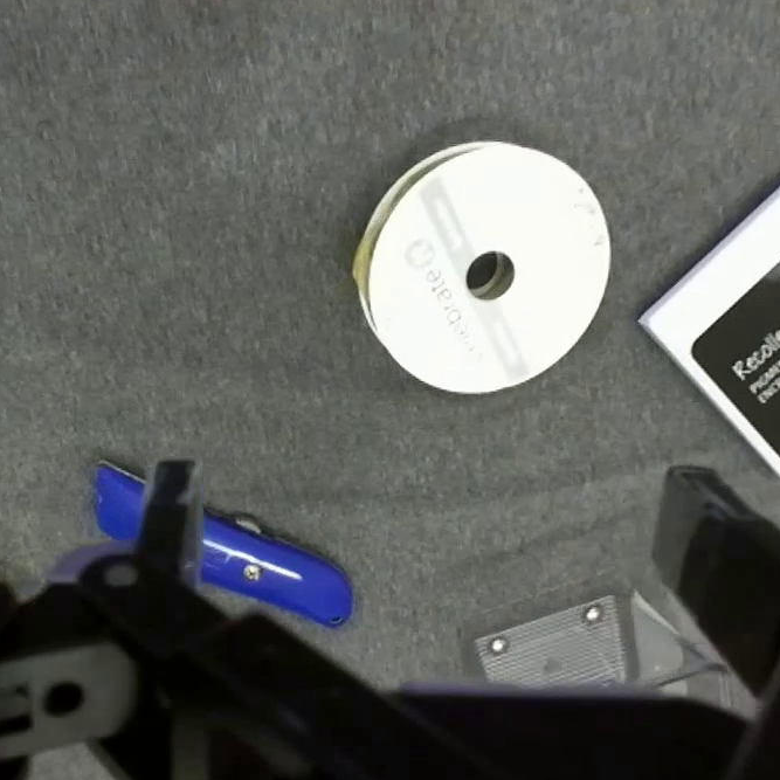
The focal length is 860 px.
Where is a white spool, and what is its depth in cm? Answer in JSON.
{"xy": [489, 202], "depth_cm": 34.0}
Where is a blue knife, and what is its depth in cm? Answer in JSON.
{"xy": [260, 567], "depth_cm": 39.8}
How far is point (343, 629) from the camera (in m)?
0.438
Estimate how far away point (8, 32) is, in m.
0.317
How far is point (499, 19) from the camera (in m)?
0.335
